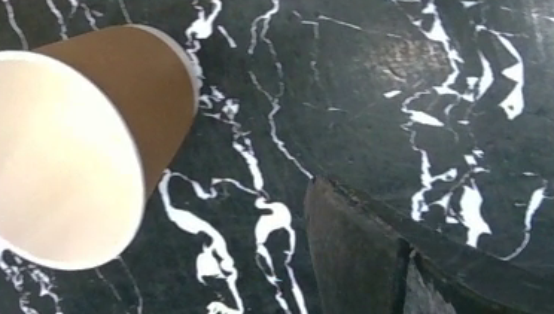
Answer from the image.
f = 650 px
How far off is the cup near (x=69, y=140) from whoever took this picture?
~21.1 centimetres

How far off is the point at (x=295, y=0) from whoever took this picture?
~27.2 centimetres

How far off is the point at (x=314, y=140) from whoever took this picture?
~29.8 centimetres

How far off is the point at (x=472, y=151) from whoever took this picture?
~28.3 centimetres

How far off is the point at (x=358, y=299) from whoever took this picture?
~11.9 centimetres

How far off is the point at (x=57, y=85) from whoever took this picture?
~20.8 centimetres

